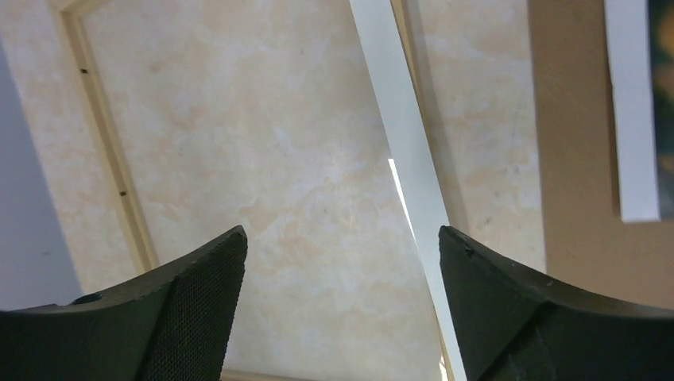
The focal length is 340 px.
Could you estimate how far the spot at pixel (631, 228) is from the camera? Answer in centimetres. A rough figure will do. 20 cm
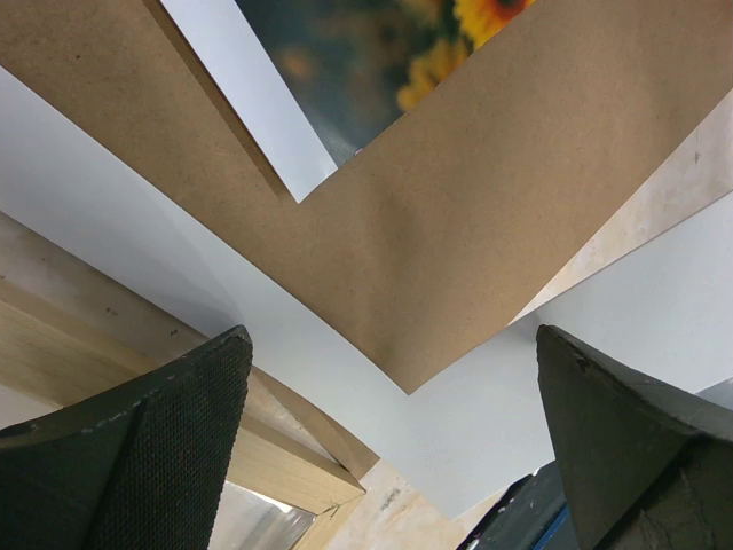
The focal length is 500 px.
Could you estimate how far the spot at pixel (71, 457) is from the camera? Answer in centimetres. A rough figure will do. 7 cm
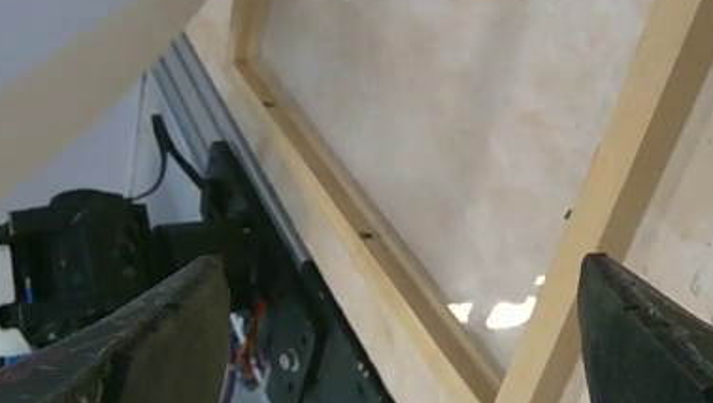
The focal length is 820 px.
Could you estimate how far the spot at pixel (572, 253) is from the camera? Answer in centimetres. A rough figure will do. 27 cm
